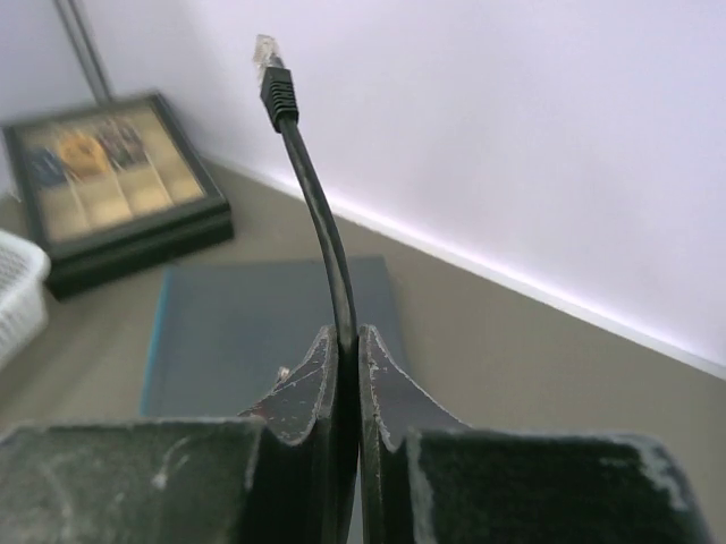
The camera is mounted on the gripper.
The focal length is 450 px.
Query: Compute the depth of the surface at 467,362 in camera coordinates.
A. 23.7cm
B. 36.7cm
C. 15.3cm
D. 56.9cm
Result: D
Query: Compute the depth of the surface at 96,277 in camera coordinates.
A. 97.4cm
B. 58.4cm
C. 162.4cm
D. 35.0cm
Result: B
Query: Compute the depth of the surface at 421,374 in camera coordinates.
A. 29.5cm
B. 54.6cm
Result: B
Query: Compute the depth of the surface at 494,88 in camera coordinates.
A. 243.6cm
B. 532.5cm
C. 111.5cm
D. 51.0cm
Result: D
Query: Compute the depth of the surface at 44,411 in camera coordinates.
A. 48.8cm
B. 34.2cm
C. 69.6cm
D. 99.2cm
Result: A
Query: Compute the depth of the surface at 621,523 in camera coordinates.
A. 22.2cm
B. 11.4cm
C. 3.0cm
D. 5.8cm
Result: C
